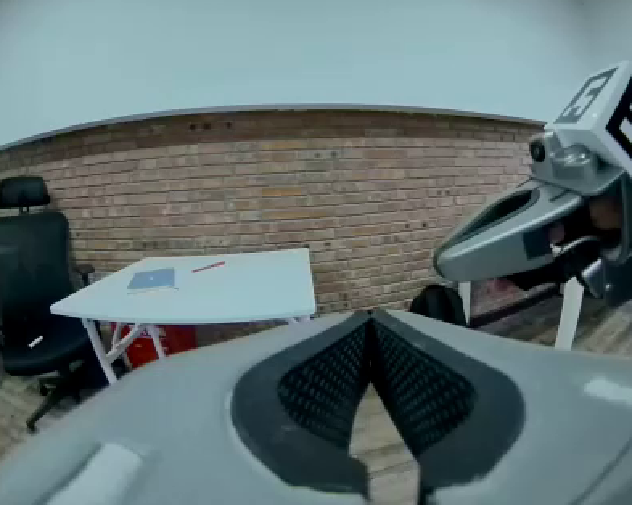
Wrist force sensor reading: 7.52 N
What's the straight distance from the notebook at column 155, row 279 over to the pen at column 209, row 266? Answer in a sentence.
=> The real-world distance between the notebook at column 155, row 279 and the pen at column 209, row 266 is approximately 8.6 inches.
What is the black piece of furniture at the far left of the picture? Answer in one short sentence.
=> It is a black office chair.
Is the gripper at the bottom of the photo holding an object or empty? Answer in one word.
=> Empty
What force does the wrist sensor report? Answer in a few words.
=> 7.52 N
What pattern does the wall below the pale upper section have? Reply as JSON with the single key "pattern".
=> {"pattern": "brick"}
